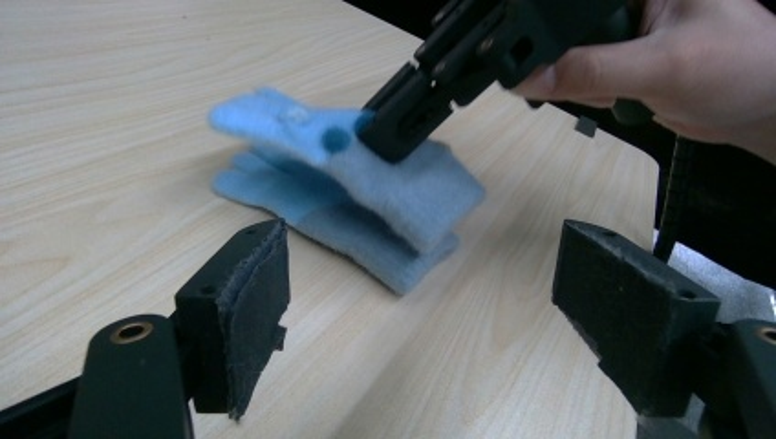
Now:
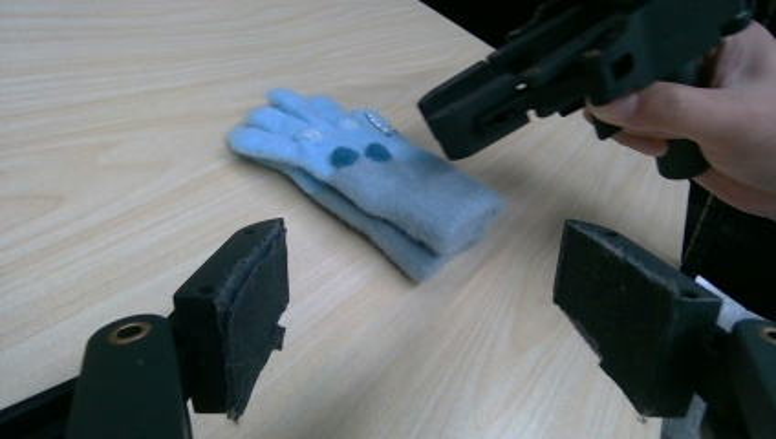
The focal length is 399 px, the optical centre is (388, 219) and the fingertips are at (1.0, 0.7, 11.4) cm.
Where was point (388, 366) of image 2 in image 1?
[379, 376]
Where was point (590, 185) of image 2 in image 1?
[562, 181]
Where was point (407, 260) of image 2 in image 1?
[390, 275]
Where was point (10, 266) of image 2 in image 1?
[28, 326]
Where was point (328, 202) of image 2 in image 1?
[312, 230]
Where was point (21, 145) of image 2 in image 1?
[25, 214]
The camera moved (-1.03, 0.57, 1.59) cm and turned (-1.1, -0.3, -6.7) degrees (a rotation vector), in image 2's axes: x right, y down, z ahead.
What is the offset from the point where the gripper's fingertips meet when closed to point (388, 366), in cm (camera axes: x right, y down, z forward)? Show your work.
In image 1: (379, 376)
Lens distortion: small
Corrected for the turn = (379, 376) rotated by (1.1, 0.3, 6.7) degrees = (363, 365)
Disparity in x = 363 - 388 = -25 px
Pixels from centre = 363 - 388 = -25 px
Depth = (focal length × move right - pixels from centre × move ahead) / disparity = (399 × (-1.03) - (-25) × 1.59) / (-25) = (-410.97 - (-39.75)) / (-25) = -371.22 / (-25) = 14.8 cm
Right of the camera = (x - centre x) × depth / focal length = (388 - 388) × 14.8 / 399 = 0.0 cm
Down from the camera = (y - centre y) × depth / focal length = (366 - 219) × 14.8 / 399 = 5.5 cm
From the fingertips = (right, down, depth) - fingertips = (0.0, 5.5, 14.8) - (1.0, 0.7, 11.4) = (-1.0, 4.8, 3.4) cm
Between the fingers? no
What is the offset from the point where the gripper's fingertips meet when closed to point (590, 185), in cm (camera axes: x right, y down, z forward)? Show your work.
In image 1: (562, 181)
Lens distortion: small
Corrected for the turn = (562, 181) rotated by (1.1, 0.3, 6.7) degrees = (568, 194)
Disparity in x = 568 - 590 = -22 px
Pixels from centre = 568 - 388 = 180 px
Depth = (focal length × move right - pixels from centre × move ahead) / disparity = (399 × (-1.03) - 180 × 1.59) / (-22) = (-410.97 - 286.2) / (-22) = -697.17 / (-22) = 31.7 cm
Right of the camera ≈ 16.2 cm
Down from the camera ≈ -2.7 cm
From the fingertips = (right, down, depth) - fingertips = (16.2, -2.7, 31.7) - (1.0, 0.7, 11.4) = (15.2, -3.4, 20.3) cm
Between the fingers? no
